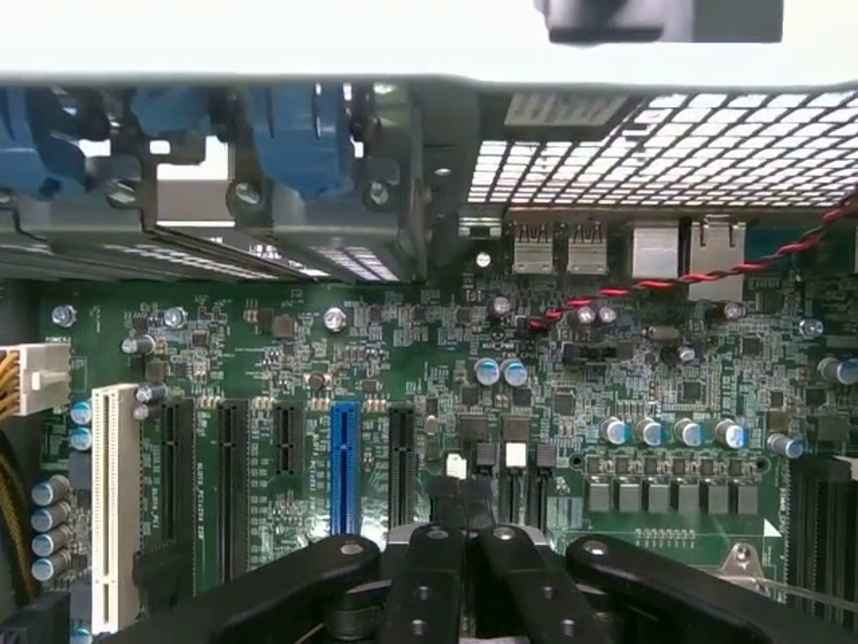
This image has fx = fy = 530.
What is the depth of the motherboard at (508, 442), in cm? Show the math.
True size ~ 29.3 cm
Edges: (43, 458), (847, 432)
Apparent size = sqrt((847 - 43)**2 + (458 - 432)**2) = 804 px
Depth = focal length * true size / apparent size = 530 * 29.3 / 804 = 19.3 cm
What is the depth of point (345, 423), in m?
0.187
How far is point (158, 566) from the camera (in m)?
0.174
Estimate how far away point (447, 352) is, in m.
0.192
